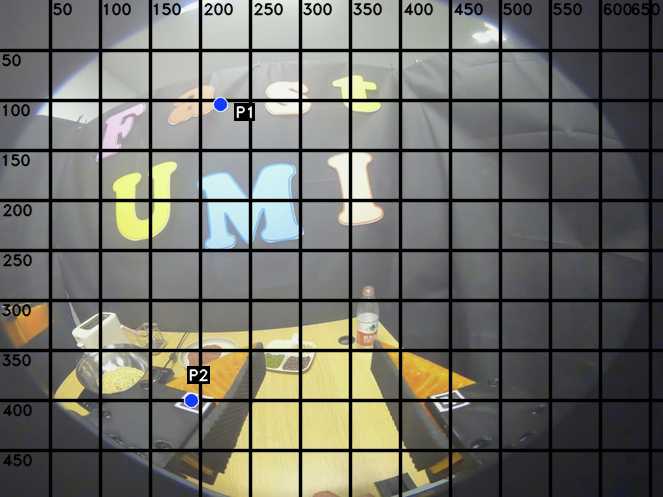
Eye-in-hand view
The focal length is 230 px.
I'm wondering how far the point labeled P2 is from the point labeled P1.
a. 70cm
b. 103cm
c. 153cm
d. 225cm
b
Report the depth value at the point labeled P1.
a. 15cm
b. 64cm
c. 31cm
b
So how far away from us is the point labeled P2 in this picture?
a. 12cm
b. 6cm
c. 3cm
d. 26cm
b
